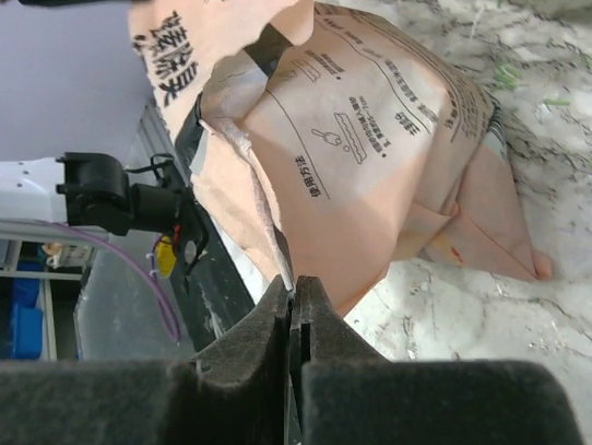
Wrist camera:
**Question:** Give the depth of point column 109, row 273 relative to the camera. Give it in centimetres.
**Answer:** 85.3

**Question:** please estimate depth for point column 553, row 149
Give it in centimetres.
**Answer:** 22.2

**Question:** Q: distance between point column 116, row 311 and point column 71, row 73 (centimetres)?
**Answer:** 41.3

